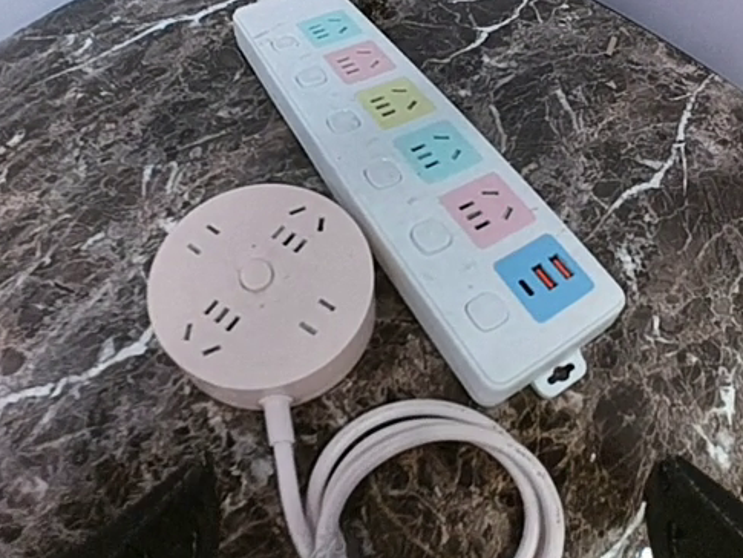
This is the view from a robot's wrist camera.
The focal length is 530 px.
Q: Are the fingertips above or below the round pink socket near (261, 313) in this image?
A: Below.
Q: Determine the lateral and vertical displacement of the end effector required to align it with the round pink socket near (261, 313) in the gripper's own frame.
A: 70 millimetres left, then 30 millimetres down.
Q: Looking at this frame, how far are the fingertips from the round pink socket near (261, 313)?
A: 131 millimetres.
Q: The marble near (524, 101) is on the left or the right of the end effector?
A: Right.
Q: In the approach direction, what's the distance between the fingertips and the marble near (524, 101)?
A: 274 millimetres.
